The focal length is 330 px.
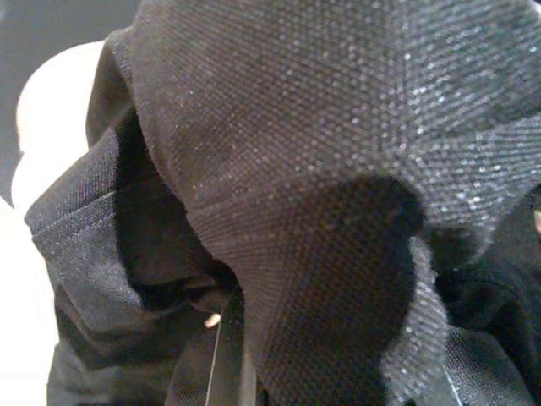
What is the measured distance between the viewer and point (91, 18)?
0.809ft

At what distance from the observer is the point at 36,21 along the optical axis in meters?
0.25

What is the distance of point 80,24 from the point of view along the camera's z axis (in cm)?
25.0

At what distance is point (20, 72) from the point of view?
0.914 feet

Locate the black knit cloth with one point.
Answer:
[321, 194]
